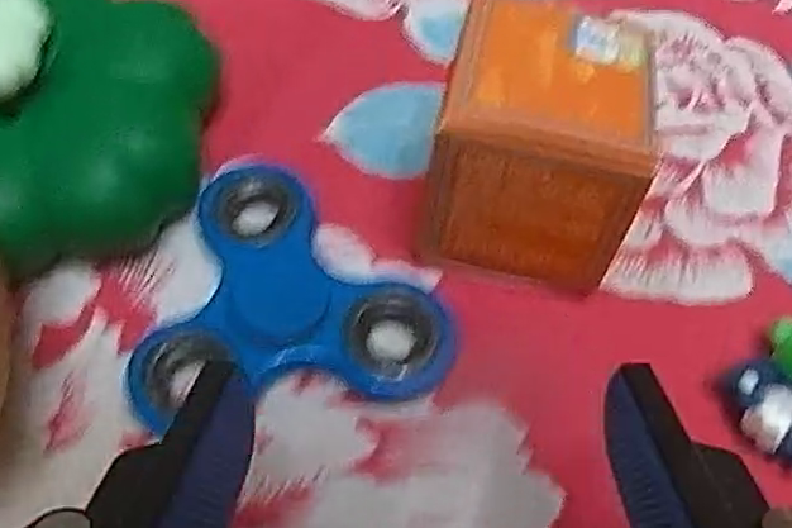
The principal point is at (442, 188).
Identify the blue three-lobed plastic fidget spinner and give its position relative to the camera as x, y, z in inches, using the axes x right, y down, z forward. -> (-1.2, 1.0, 6.5)
